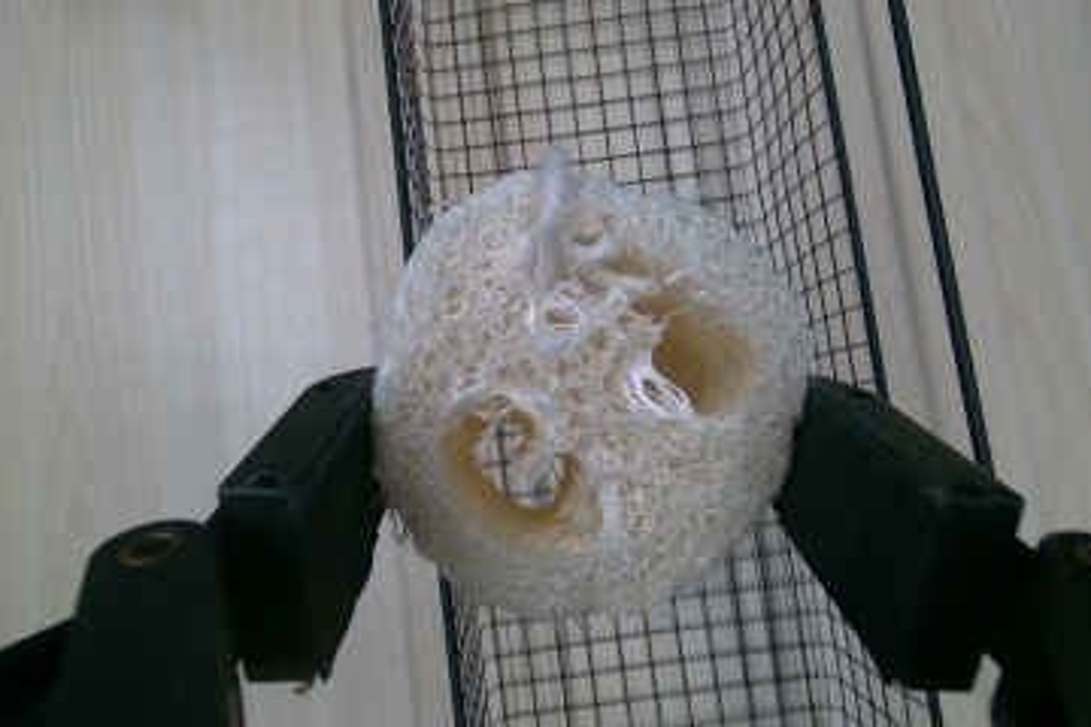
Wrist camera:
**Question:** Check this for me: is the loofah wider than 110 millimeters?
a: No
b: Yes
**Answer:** a

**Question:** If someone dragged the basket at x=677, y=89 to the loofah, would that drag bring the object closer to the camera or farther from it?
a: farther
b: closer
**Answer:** b

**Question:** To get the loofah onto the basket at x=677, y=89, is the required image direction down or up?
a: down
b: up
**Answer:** b

